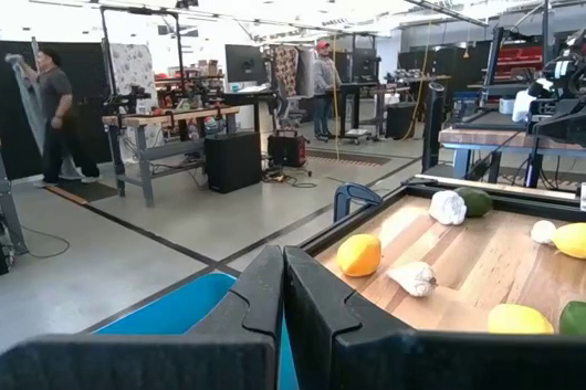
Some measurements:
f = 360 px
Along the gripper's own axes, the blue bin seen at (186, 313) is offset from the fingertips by 2.8in left, 6.1in down and 7.1in forward.
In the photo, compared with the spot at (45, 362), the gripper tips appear higher.
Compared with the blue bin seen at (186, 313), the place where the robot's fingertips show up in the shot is higher.
